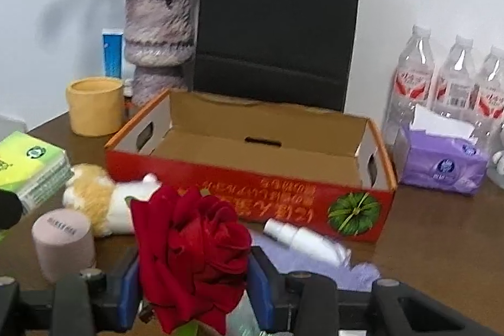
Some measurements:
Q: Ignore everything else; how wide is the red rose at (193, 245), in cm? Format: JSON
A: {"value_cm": 3.5}
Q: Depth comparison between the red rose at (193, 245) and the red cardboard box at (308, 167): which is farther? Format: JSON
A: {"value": "red cardboard box"}
